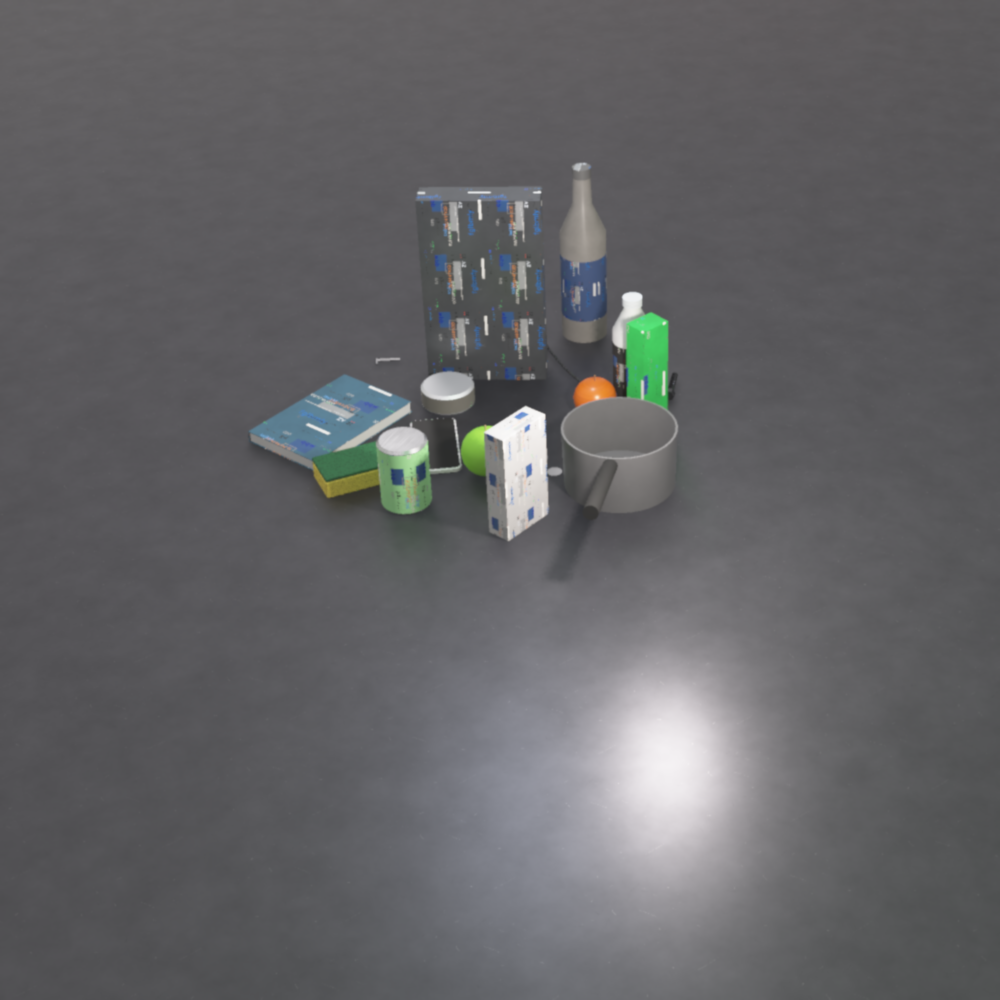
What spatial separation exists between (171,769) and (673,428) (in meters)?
0.903

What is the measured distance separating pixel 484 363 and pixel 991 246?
997 millimetres

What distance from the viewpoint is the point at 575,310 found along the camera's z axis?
3.027 metres

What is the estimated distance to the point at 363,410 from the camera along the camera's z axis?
2.872 m

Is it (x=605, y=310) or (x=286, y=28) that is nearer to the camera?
(x=605, y=310)

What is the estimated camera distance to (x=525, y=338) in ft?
9.585

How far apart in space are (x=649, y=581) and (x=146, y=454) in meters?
0.842

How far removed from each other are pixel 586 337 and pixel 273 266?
65.0 cm

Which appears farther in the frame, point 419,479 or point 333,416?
point 333,416

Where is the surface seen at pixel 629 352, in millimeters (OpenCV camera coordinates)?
(196, -223, 2758)

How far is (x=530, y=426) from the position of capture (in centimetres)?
253.5

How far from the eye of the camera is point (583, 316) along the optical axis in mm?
3029

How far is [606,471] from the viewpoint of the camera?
8.349 ft

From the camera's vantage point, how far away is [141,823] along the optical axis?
215.3 centimetres

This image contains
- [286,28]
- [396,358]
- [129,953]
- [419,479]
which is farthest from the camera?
[286,28]

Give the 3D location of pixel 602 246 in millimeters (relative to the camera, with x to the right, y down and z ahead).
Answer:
(167, -414, 2975)

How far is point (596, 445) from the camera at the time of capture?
9.052 feet

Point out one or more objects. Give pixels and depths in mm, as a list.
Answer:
- book [330, 420]: 2851 mm
- can [447, 393]: 2872 mm
